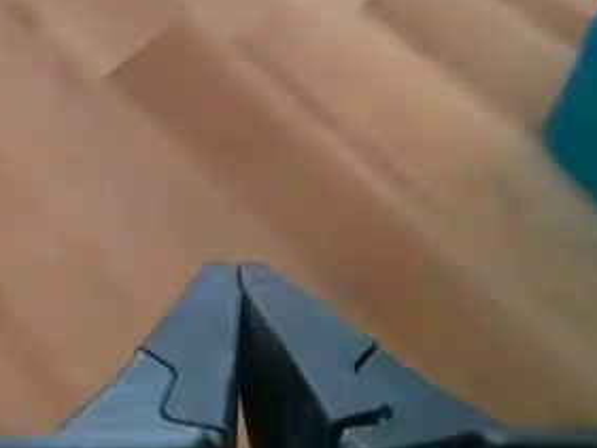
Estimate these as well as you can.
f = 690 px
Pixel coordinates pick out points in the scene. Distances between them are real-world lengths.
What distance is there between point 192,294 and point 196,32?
7.3 inches

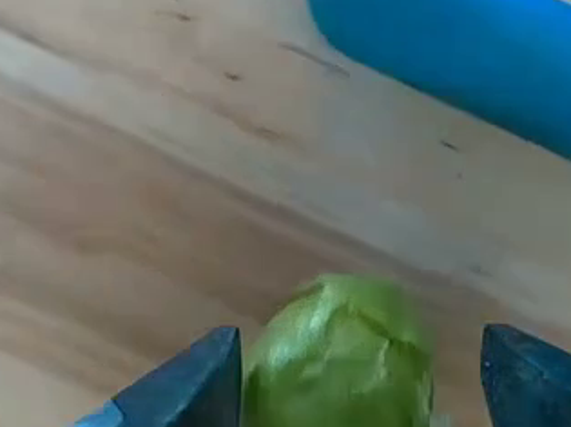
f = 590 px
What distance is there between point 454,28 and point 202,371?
3.1 inches

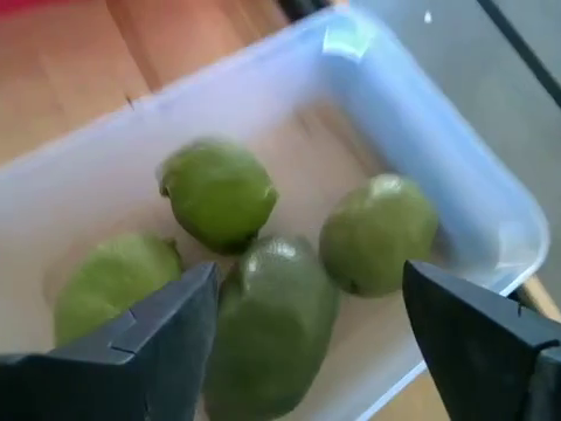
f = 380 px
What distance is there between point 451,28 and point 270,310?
58.4 inches

